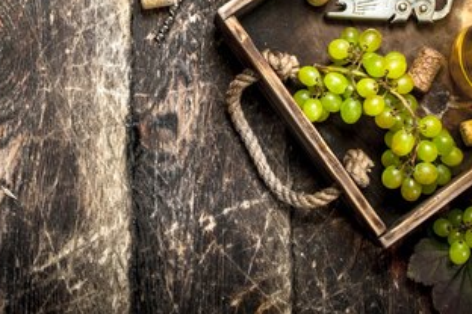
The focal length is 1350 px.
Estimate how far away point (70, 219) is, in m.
1.261
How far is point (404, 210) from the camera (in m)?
1.251
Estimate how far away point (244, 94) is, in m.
1.286
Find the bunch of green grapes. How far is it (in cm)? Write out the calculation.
Position in the image: (388, 109)
Edge pixels: (329, 44), (445, 183)
Size in pixels = sqrt((445 - 329)^2 + (183 - 44)^2) = 181 px
Actual size ≈ 16.4 cm
Distance = focal length * actual size / size in pixels = 1350 * 16.4 / 181 = 122.3 cm
